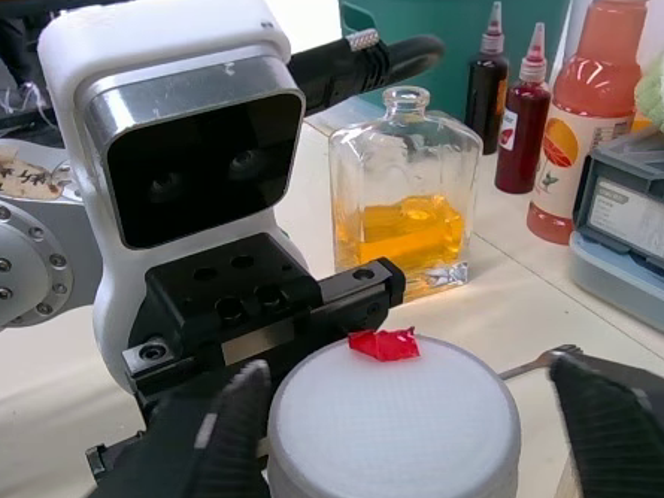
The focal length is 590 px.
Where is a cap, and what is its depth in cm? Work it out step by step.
Position in the image: (391, 428)
Edge pixels: (269, 471), (517, 471)
Size in pixels = 517 − 269 = 248 px
Actual size ≈ 3.9 cm
Depth = focal length × actual size / size in pixels = 590 × 3.9 / 248 = 9.3 cm
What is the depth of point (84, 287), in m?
0.226
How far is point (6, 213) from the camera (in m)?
0.197
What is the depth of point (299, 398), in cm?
10.1
